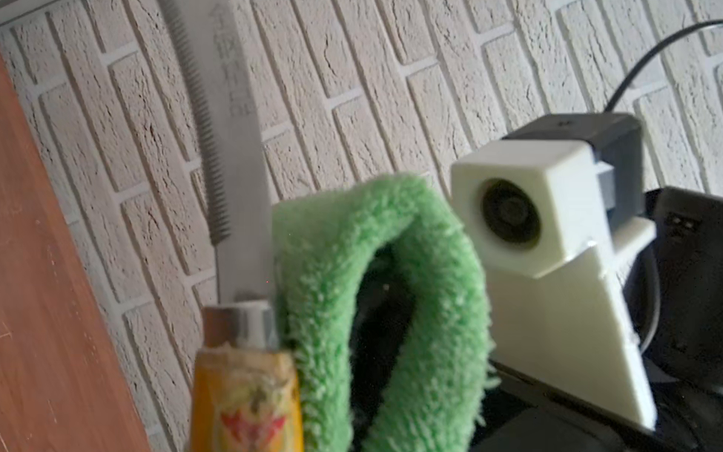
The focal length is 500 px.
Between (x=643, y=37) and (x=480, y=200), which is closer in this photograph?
(x=480, y=200)

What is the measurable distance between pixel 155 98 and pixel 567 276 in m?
0.509

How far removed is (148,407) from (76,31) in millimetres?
428

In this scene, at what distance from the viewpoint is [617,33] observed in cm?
64.6

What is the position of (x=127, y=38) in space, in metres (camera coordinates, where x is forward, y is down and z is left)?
(0.532, -0.203, 0.270)

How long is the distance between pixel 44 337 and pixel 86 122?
0.853 feet

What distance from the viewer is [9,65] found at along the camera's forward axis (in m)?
0.510

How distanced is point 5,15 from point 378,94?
1.414 ft

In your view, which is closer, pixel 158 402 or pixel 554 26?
pixel 158 402

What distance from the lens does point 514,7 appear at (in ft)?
2.034

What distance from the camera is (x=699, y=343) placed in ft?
0.693

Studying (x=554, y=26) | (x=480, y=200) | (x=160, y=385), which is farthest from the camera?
(x=554, y=26)

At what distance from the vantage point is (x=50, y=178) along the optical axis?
0.526m

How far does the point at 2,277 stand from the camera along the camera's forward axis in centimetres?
34.0

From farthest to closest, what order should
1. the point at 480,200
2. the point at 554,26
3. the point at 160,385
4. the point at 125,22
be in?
1. the point at 554,26
2. the point at 160,385
3. the point at 125,22
4. the point at 480,200

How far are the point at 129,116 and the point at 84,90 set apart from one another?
0.059m

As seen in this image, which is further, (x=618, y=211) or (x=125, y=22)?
(x=125, y=22)

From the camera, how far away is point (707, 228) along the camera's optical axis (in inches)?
8.24

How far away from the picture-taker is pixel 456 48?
2.004 feet

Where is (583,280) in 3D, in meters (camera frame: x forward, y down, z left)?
(0.155, 0.014, -0.058)

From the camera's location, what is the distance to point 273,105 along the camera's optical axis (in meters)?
0.574

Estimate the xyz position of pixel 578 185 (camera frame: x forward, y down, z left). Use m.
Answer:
(0.145, -0.010, -0.053)

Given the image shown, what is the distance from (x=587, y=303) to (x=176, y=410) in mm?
543
